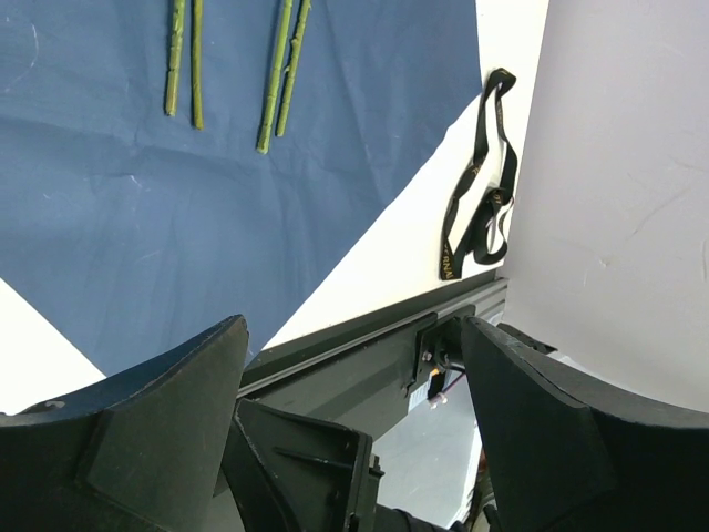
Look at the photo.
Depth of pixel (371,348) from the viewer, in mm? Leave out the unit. 463
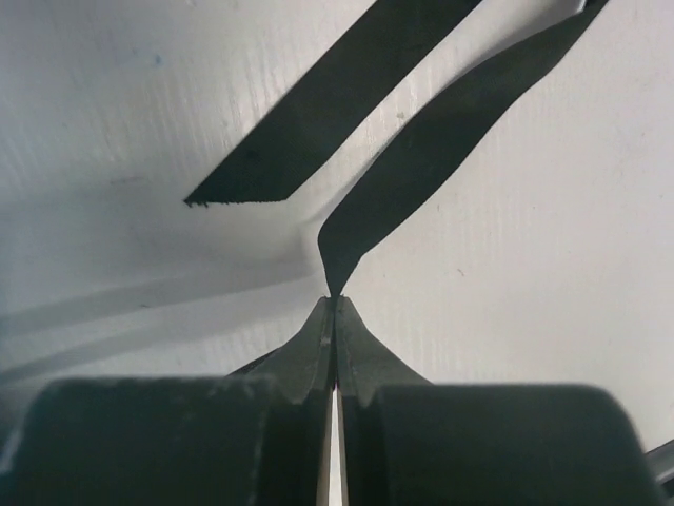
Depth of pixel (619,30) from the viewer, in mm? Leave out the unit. 172
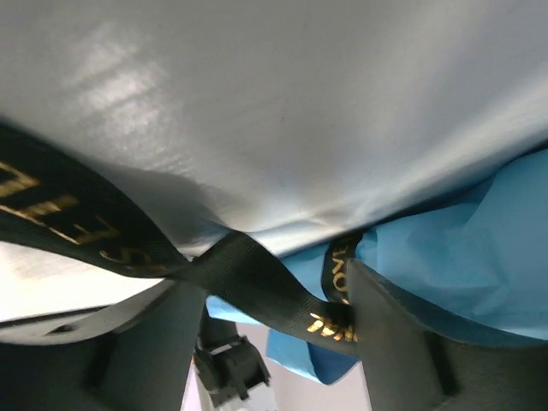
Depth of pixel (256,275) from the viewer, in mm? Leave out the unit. 123
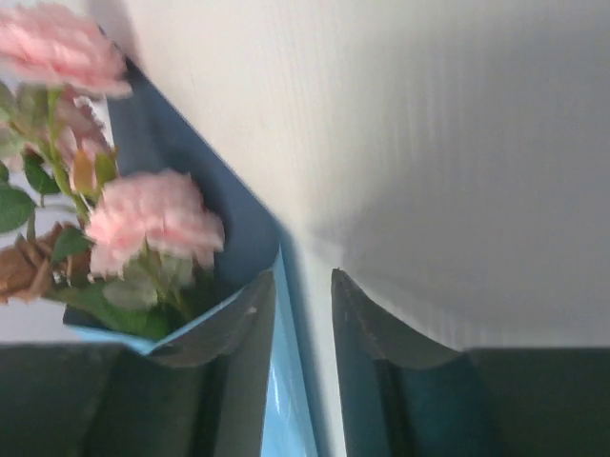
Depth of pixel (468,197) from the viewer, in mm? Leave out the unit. 101
